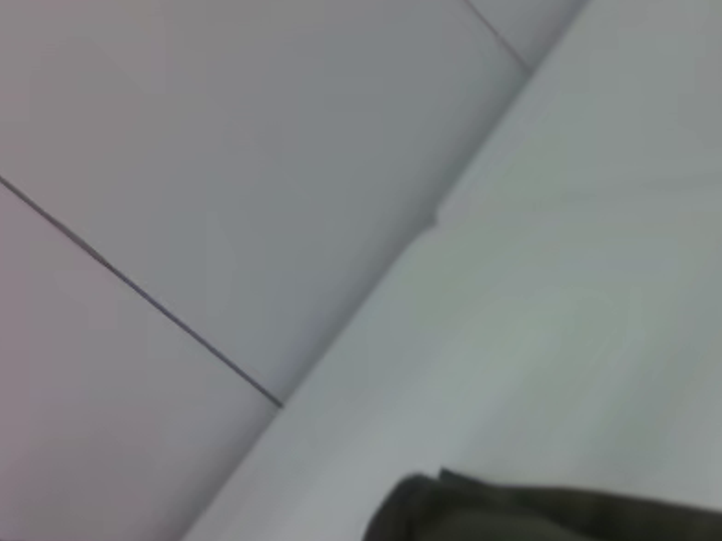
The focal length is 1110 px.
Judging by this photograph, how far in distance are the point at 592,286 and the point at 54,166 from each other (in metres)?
0.43

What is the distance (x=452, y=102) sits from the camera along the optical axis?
3.308 ft

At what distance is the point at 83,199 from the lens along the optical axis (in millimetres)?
881

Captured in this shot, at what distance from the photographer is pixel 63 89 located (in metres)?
0.87

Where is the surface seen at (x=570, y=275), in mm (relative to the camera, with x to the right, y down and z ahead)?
(130, 3, 690)

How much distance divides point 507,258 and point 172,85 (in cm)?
31.4

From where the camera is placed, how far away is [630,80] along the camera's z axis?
2.737 ft

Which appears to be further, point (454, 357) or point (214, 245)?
point (214, 245)

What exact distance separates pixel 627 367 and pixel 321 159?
45.3 cm

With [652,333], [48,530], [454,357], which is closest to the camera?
[652,333]

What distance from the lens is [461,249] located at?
2.831 ft

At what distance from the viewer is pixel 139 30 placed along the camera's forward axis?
0.90 m

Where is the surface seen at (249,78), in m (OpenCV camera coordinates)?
(-0.090, -0.157, 0.933)

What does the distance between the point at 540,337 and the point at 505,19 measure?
46.0 cm

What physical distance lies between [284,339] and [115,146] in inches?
8.10

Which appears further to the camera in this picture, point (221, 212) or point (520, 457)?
point (221, 212)

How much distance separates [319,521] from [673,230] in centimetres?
29.1

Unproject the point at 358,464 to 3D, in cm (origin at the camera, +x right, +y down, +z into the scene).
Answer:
(-0.2, 12.8, 73.4)

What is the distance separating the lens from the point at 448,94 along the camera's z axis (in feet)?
3.30

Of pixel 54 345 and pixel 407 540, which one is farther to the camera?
pixel 54 345

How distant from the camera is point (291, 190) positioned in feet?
3.11

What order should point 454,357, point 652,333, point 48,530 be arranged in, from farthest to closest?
point 48,530 → point 454,357 → point 652,333

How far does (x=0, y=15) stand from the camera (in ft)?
2.81
